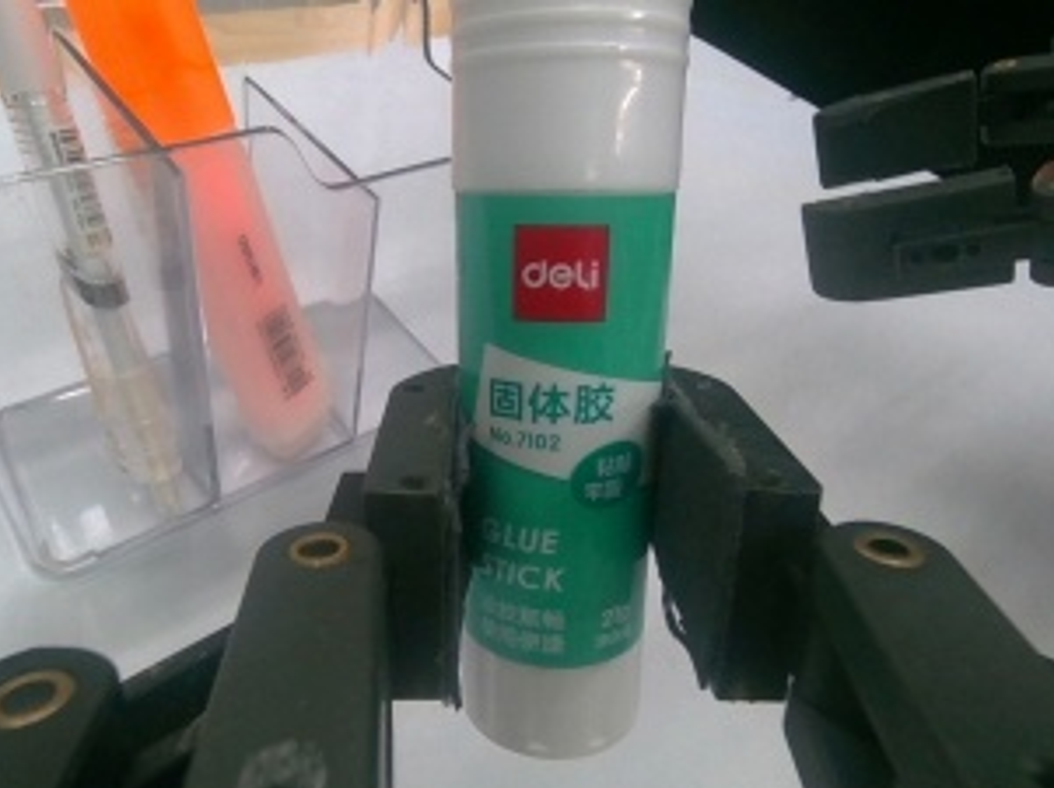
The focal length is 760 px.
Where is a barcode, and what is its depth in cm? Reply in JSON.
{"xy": [278, 323], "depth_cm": 16.3}
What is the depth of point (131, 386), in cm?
15.0
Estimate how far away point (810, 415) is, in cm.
26.3
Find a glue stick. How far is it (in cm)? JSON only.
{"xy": [572, 64], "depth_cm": 8.0}
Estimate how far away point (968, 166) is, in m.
0.206
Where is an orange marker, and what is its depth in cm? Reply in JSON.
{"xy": [145, 36], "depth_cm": 14.7}
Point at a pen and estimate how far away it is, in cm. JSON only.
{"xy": [26, 103], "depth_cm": 14.4}
